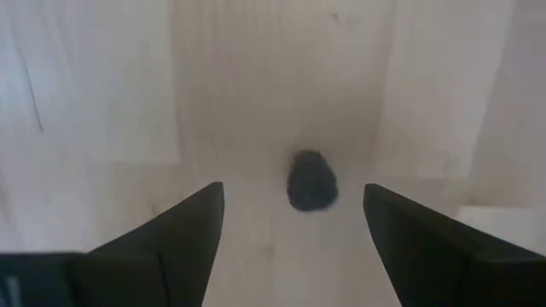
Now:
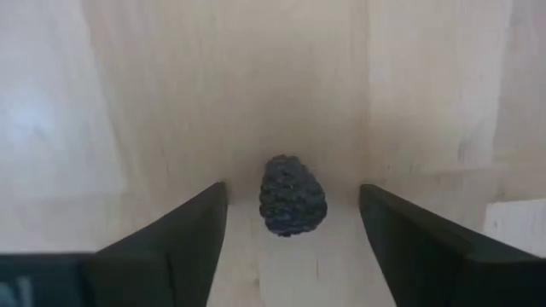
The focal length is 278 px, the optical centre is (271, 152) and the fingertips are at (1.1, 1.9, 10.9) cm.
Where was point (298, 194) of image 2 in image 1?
[318, 182]
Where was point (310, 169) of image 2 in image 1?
[328, 163]
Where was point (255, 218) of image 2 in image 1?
[280, 194]
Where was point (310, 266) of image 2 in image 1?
[317, 236]
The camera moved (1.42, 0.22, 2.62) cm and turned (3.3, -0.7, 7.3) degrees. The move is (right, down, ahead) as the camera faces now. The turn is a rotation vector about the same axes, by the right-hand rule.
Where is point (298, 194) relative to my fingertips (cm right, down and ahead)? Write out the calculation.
In image 1: (318, 182)
Lens distortion: small
Without the rotation = (318, 182) rotated by (-3.3, 0.7, -7.3) degrees = (326, 192)
Disparity in x = 326 - 298 = 28 px
Pixels from centre = 326 - 271 = 55 px
Depth = (focal length * move right - pixels from centre * move ahead) / disparity = (278 * 1.42 - 55 * 2.62) / 28 = (394.76 - 144.1) / 28 = 250.66 / 28 = 9.0 cm
Right of the camera = (x - centre x) * depth / focal length = (298 - 271) * 9.0 / 278 = 0.9 cm
Down from the camera = (y - centre y) * depth / focal length = (194 - 152) * 9.0 / 278 = 1.4 cm
From the fingertips = (right, down, depth) - fingertips = (0.9, 1.4, 9.0) - (1.1, 1.9, 10.9) = (-0.2, -0.5, -1.9) cm
Between the fingers? maybe
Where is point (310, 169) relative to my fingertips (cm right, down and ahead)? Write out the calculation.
In image 1: (328, 163)
Lens distortion: small
Without the rotation = (328, 163) rotated by (-3.3, 0.7, -7.3) degrees = (334, 171)
Disparity in x = 334 - 310 = 24 px
Pixels from centre = 334 - 271 = 63 px
Depth = (focal length * move right - pixels from centre * move ahead) / disparity = (278 * 1.42 - 63 * 2.62) / 24 = (394.76 - 165.06) / 24 = 229.7 / 24 = 9.6 cm
Right of the camera = (x - centre x) * depth / focal length = (310 - 271) * 9.6 / 278 = 1.3 cm
Down from the camera = (y - centre y) * depth / focal length = (169 - 152) * 9.6 / 278 = 0.6 cm
From the fingertips = (right, down, depth) - fingertips = (1.3, 0.6, 9.6) - (1.1, 1.9, 10.9) = (0.2, -1.3, -1.3) cm
Between the fingers? maybe
